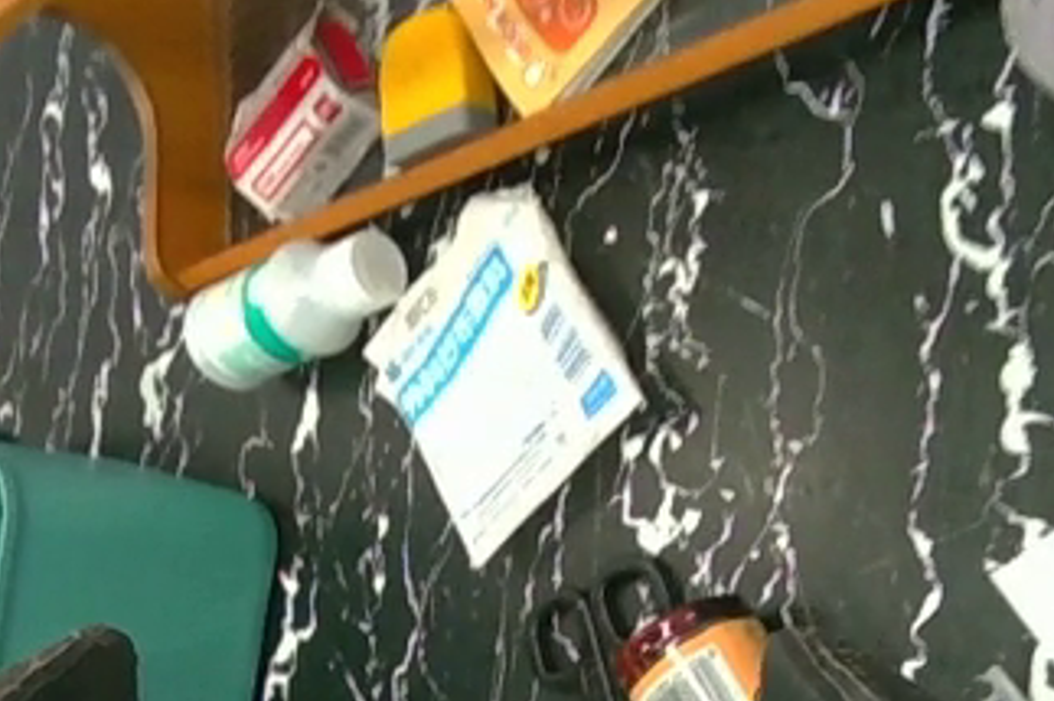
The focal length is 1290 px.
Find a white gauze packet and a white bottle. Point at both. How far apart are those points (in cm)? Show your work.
White gauze packet: at (500, 363), depth: about 44.2 cm
White bottle: at (285, 314), depth: about 48.9 cm
Gap across the image: about 8.6 cm
Depth gap = 48.9 - 44.2 = 4.7 cm
Total distance = sqrt(gap across the image^2 + depth gap^2) = sqrt(8.6^2 + 4.7^2) = 9.8 cm
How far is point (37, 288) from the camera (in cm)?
72.2
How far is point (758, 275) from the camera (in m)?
0.392
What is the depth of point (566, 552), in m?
0.436
